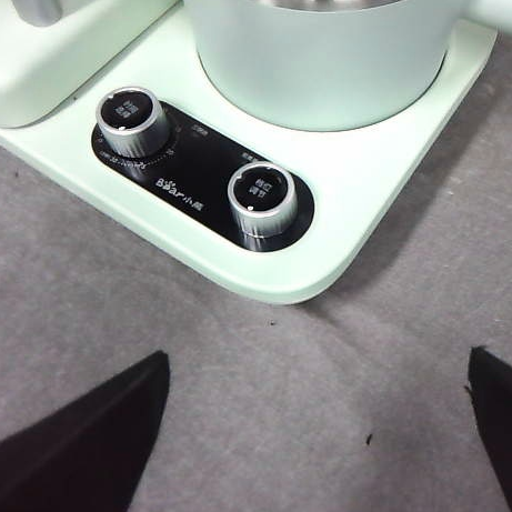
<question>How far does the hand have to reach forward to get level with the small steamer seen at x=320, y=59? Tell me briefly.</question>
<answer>14.8 cm forward.</answer>
